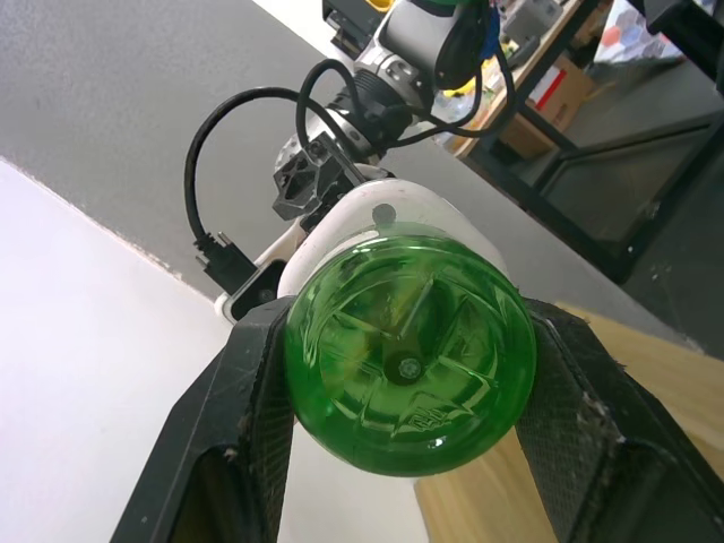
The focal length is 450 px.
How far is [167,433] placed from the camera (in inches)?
2.43

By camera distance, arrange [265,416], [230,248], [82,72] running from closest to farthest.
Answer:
1. [265,416]
2. [230,248]
3. [82,72]

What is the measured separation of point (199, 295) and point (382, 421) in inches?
23.95

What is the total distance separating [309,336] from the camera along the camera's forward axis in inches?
3.06

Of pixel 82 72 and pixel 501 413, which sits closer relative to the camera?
pixel 501 413

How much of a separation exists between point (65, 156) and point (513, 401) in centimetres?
71.4

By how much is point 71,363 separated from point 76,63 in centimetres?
48.6

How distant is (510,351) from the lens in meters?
0.077

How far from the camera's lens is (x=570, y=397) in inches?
2.62

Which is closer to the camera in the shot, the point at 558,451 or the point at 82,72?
the point at 558,451

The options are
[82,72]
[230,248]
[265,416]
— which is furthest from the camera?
[82,72]

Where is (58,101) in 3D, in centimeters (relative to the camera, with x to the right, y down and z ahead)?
(-41.8, -22.8, 62.1)

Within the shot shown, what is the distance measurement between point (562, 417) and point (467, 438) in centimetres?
1.6

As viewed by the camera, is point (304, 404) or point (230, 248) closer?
point (304, 404)

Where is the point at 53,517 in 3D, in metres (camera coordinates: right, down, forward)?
(-0.165, 0.137, 0.241)

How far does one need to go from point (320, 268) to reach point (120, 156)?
659 millimetres

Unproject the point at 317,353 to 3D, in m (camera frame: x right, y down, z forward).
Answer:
(-0.007, 0.015, 0.078)

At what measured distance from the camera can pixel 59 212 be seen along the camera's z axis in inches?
23.57

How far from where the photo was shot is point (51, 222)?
1.814ft

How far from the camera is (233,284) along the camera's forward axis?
0.723ft

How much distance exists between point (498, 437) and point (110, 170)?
68.6 centimetres

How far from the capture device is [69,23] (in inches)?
24.98

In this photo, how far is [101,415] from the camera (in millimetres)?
326
